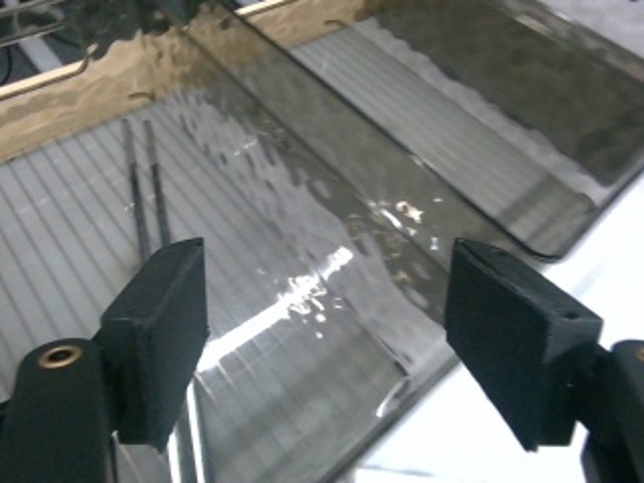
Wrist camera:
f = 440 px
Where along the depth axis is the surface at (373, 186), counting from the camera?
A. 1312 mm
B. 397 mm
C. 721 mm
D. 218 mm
D
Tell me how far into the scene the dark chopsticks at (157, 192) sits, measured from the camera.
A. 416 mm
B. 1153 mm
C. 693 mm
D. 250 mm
D
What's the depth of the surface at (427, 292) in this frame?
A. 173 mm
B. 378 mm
A
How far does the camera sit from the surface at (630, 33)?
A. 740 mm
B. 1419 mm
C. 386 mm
C
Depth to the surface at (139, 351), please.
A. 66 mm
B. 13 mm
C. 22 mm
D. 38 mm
A
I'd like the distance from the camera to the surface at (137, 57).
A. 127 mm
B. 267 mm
B
